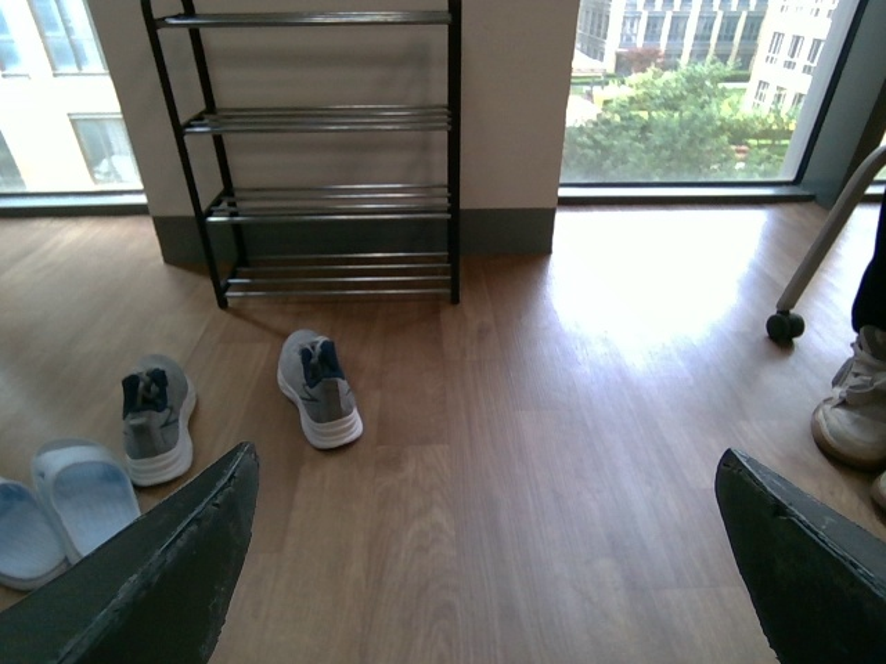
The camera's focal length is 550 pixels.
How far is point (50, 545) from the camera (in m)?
0.63
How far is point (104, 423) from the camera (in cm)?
84.5
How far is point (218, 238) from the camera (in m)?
1.25
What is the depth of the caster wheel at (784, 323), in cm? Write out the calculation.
Physical size ≈ 6.6 cm
Edges: (784, 310), (784, 345)
Apparent size = 345 − 310 = 35 px
Depth = focal length × physical size / apparent size = 550 × 6.6 / 35 = 103.7 cm
